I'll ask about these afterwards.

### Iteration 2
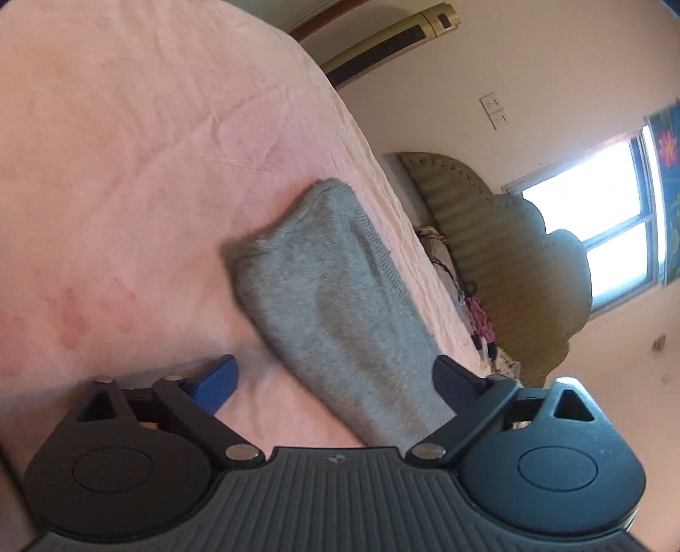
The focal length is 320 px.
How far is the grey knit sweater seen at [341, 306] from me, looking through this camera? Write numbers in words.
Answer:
two hundred thirty-seven millimetres

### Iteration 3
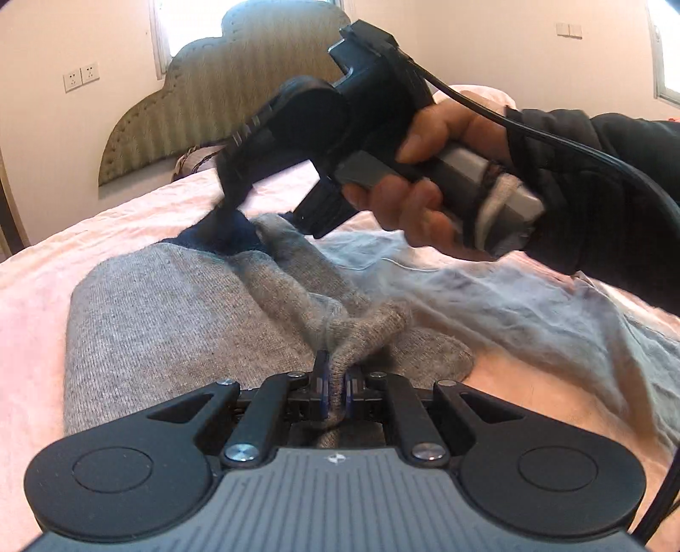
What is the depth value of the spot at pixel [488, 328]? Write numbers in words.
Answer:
one hundred seventy-eight millimetres
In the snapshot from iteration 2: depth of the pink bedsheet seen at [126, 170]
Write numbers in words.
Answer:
one hundred twenty-four millimetres
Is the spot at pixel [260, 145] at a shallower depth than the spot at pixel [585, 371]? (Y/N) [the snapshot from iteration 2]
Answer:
Y
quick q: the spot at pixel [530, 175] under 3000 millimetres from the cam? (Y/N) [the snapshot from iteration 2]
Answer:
Y
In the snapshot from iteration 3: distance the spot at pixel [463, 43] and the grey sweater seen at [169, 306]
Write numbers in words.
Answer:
two thousand two hundred nineteen millimetres
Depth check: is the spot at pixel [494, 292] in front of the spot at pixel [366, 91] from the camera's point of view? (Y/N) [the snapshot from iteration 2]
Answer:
N
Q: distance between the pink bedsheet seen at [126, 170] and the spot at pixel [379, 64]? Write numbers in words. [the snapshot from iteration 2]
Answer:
one thousand two hundred eight millimetres
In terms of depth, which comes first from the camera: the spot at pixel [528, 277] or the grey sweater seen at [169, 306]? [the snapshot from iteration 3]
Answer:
the grey sweater seen at [169, 306]
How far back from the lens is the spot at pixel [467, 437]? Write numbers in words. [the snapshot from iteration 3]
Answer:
sixty-five millimetres
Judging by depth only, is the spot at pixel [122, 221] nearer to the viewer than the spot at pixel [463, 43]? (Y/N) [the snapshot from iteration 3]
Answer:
Y
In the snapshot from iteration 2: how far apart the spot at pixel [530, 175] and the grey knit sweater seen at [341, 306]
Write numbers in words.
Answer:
one thousand five hundred twenty millimetres
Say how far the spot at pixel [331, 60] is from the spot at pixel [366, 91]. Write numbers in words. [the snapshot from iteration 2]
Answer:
two hundred sixty millimetres
